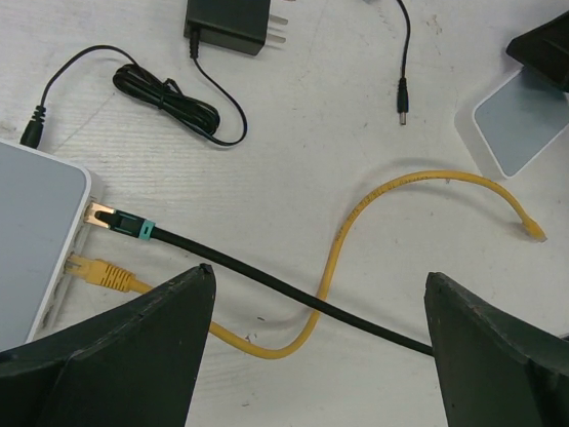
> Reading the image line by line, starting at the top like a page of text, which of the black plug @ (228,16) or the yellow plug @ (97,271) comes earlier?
The black plug
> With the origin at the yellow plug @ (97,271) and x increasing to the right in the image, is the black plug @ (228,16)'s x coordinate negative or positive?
Positive
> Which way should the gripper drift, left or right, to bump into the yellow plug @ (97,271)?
Left
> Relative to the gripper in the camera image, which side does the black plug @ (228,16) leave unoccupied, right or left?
Right
